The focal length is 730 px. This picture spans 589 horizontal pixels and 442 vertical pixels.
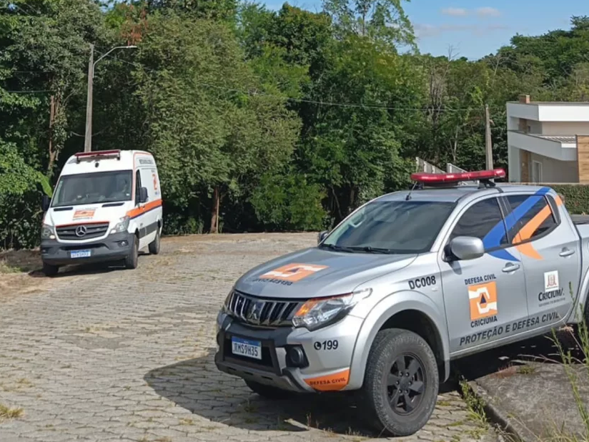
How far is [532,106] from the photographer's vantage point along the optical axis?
148ft

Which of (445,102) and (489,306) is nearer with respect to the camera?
(489,306)

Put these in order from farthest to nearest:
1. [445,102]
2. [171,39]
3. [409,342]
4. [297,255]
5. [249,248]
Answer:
[445,102], [171,39], [249,248], [297,255], [409,342]

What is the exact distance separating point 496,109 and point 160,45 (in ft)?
108

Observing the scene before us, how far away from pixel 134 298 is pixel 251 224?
3156cm

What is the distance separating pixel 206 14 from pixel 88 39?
10781mm

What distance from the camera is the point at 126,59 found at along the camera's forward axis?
3167 cm

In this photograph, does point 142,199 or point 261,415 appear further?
point 142,199

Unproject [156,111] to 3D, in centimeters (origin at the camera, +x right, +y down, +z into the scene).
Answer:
(-580, -457, 3090)

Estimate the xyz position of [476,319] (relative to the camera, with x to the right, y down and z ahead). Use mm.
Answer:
(1519, 821, 6079)

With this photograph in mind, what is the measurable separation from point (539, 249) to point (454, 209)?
0.98m

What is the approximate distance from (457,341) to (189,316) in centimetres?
571

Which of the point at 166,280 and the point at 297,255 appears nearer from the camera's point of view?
the point at 297,255

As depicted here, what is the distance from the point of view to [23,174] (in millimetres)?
28490

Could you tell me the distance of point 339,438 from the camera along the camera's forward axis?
5518 millimetres

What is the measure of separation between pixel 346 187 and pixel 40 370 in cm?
3936

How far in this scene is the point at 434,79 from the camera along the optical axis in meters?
56.2

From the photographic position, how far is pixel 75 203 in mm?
16492

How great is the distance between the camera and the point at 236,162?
3597 cm

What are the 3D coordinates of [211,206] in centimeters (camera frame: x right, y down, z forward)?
(-474, -84, 4222)

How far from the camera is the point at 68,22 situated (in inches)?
1150

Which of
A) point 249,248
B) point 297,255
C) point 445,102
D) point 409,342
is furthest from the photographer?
point 445,102

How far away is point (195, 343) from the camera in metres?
9.03
